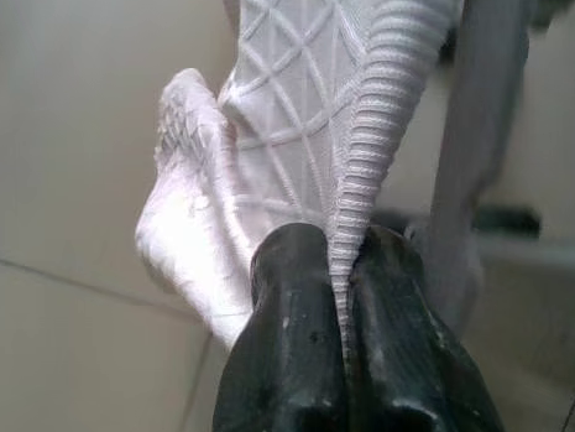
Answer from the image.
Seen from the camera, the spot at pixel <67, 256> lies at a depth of 66 cm.
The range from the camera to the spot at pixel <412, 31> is 7 cm.
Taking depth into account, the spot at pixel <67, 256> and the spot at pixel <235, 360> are 66 cm apart.
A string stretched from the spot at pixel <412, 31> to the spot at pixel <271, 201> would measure 7 cm.
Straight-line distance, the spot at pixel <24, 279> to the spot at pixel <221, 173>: 61 cm.
